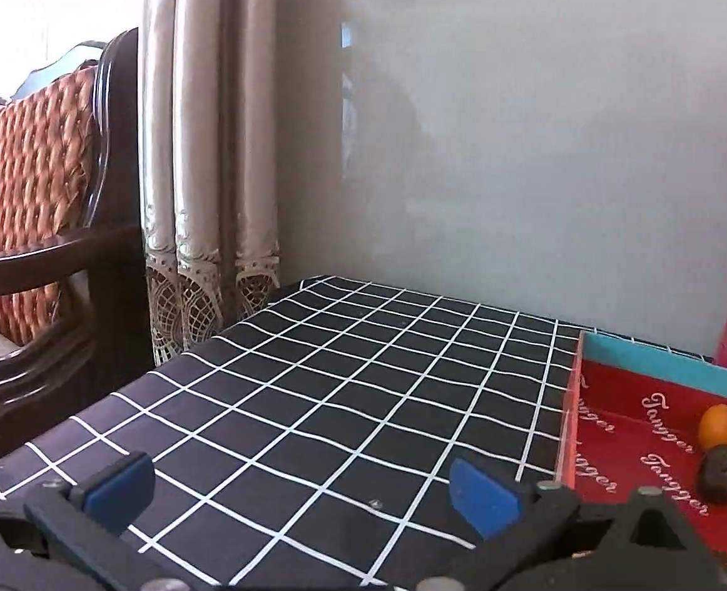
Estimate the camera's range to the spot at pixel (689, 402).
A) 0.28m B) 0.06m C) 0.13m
A) 0.28m
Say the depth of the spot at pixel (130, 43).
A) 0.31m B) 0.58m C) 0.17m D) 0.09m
B) 0.58m
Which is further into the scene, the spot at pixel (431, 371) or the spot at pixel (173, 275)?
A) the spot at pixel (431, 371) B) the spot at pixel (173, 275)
B) the spot at pixel (173, 275)
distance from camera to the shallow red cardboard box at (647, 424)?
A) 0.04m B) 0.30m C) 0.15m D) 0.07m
B) 0.30m
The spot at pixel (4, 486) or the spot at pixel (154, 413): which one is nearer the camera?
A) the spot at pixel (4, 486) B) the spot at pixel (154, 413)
A) the spot at pixel (4, 486)
